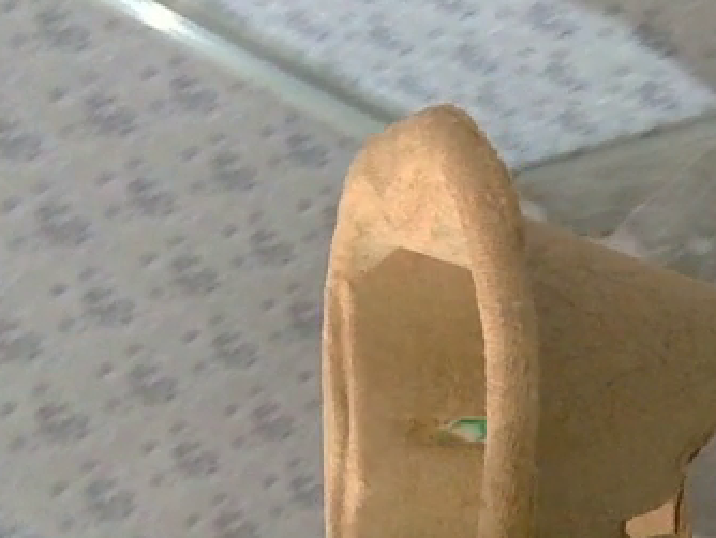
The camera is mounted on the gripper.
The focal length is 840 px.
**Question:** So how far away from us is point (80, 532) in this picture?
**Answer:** approx. 824 millimeters

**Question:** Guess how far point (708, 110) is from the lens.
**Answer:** approx. 721 millimeters

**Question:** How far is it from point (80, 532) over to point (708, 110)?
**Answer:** approx. 702 millimeters

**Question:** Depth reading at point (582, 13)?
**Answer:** approx. 661 millimeters

